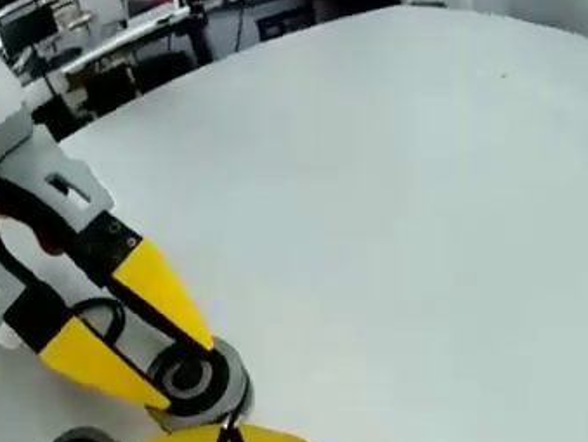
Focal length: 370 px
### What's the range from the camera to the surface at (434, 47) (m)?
The camera is 0.423 m from the surface at (434, 47).

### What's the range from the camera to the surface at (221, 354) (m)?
The camera is 0.128 m from the surface at (221, 354).

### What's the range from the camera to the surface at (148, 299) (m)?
The camera is 0.123 m from the surface at (148, 299).

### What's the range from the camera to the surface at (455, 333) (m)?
The camera is 0.132 m from the surface at (455, 333).

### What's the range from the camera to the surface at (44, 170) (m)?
The camera is 0.125 m from the surface at (44, 170).

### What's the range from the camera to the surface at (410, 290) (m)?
The camera is 0.154 m from the surface at (410, 290).

